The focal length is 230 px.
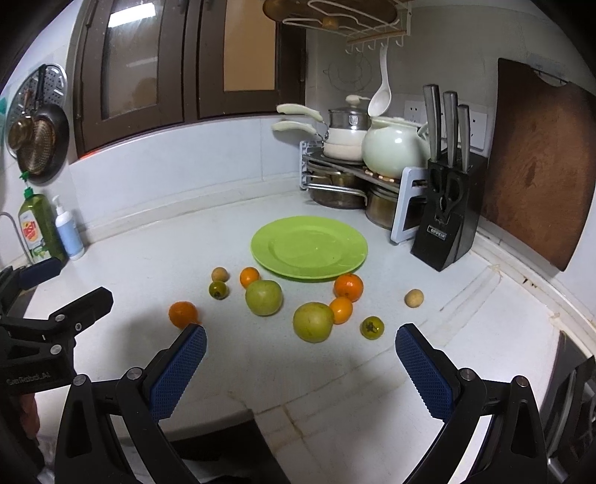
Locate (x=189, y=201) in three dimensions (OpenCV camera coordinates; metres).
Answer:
(-0.316, -0.155, 0.581)

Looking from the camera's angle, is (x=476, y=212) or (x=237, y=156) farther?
(x=237, y=156)

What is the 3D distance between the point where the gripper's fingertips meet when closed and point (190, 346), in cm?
6.5

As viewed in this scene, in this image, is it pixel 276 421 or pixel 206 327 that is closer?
pixel 276 421

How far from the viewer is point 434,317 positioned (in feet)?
0.975

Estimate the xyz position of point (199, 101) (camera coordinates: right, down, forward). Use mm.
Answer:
(-294, -446, 506)

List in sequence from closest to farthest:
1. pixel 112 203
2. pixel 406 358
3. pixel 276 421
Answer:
pixel 406 358, pixel 276 421, pixel 112 203

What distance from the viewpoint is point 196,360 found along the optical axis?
9.2cm

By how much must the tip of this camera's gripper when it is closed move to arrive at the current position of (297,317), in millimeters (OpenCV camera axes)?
(-6, 35, 131)

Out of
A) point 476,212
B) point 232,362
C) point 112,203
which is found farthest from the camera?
point 112,203

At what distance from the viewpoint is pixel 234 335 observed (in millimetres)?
276

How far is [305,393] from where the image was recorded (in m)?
0.212

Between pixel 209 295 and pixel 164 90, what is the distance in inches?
23.36

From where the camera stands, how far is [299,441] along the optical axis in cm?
16.7

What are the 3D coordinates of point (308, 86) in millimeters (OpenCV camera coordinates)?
(22, -561, 608)

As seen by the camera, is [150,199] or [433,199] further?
[150,199]

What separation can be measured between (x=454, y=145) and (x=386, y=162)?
0.157 m

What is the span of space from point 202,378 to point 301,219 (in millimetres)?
389

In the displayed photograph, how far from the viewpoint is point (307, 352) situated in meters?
0.257

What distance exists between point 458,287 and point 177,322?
45.8 cm

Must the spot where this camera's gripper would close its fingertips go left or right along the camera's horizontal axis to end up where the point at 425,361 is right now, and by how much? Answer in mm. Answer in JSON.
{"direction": "right", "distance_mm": 49}

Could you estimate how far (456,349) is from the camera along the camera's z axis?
0.245 m

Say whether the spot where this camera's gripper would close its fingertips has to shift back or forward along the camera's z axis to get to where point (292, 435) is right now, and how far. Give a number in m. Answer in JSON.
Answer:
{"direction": "forward", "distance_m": 0.043}

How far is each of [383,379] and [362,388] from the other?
28mm

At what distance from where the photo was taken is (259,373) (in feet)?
0.761

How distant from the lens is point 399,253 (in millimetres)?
441

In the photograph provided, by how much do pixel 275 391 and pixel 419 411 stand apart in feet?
0.529
